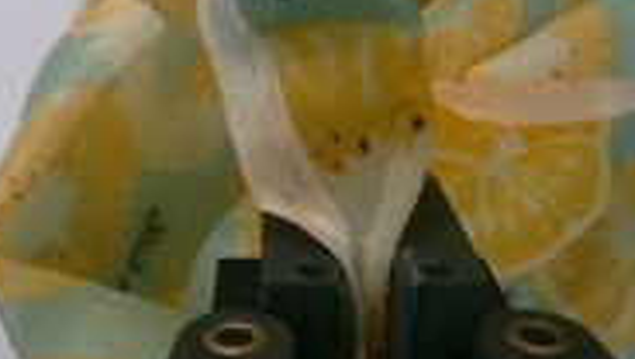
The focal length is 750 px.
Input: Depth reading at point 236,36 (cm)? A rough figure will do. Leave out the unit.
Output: 10
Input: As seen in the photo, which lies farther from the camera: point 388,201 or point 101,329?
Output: point 101,329
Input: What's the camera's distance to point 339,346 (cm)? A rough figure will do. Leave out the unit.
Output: 8
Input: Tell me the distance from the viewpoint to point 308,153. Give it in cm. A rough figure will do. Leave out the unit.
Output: 10
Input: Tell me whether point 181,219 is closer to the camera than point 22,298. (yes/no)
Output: No
